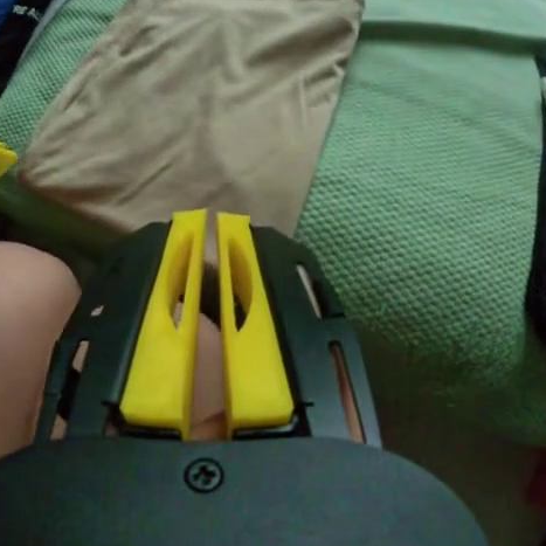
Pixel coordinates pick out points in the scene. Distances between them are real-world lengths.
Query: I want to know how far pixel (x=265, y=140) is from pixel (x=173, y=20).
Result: 8.1 inches
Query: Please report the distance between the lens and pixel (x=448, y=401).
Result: 11.5 inches
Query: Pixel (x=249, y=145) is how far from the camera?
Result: 10.8 inches
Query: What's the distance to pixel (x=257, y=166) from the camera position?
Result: 10.6 inches
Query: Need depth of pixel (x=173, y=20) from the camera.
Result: 11.8 inches
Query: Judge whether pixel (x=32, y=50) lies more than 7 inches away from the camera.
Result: yes
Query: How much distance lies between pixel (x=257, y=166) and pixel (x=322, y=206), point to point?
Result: 2.5 inches
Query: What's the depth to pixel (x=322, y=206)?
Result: 10.6 inches
